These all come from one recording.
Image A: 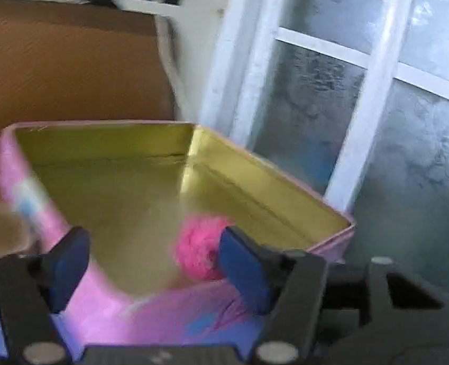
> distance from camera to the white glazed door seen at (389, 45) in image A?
About 47.9 cm.
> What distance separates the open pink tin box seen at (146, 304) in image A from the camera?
About 23.3 cm.
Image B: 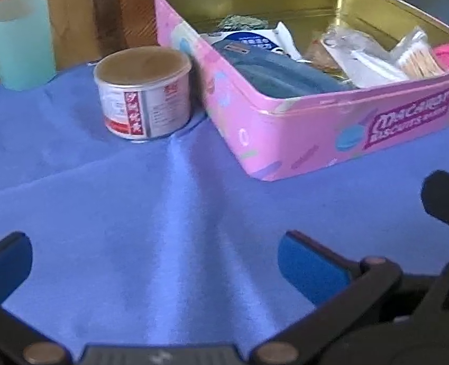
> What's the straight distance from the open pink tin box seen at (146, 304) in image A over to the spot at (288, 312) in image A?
About 17.5 cm.
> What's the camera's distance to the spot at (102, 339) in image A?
About 24.2 cm.
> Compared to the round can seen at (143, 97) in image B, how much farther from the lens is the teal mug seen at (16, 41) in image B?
About 6.6 cm.
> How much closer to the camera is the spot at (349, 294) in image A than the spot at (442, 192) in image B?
4.2 cm.
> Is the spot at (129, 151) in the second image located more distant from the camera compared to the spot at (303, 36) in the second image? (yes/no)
No.
